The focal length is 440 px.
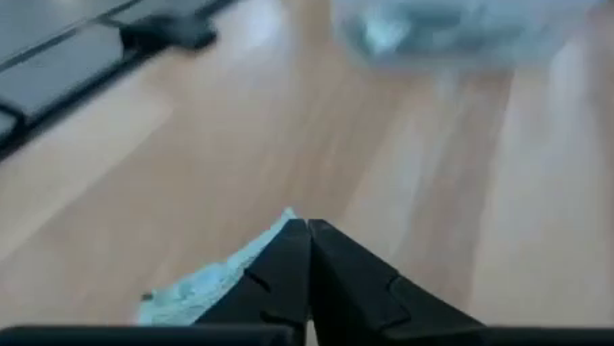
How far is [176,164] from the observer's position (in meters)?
0.177

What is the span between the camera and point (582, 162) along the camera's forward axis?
0.192 metres

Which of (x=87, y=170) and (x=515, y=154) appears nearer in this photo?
(x=87, y=170)

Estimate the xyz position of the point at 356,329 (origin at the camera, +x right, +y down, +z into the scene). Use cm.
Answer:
(0.7, 2.4, 6.8)

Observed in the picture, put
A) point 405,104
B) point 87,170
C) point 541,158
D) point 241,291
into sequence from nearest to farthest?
point 241,291
point 87,170
point 541,158
point 405,104

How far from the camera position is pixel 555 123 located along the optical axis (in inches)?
8.36

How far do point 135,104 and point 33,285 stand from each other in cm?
10.3

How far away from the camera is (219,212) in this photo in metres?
0.159

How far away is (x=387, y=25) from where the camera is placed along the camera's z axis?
0.842 feet

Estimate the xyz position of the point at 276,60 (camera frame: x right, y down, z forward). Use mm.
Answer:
(-18, -64, 245)

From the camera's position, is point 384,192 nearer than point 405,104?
Yes

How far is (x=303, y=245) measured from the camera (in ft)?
0.287

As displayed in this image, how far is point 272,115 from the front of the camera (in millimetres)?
205

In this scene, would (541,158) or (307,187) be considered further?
(541,158)

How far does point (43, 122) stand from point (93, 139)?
0.031 meters

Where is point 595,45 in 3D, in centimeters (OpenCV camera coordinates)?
(17.0, -7.6, 27.5)

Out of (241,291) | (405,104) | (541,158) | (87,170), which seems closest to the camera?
(241,291)

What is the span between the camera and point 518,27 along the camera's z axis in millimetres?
272

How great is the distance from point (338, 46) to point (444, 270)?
0.157 meters

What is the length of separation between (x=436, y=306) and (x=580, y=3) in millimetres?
258

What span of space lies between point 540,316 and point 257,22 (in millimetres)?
225

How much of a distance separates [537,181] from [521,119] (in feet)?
0.144

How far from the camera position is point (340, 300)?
76 millimetres
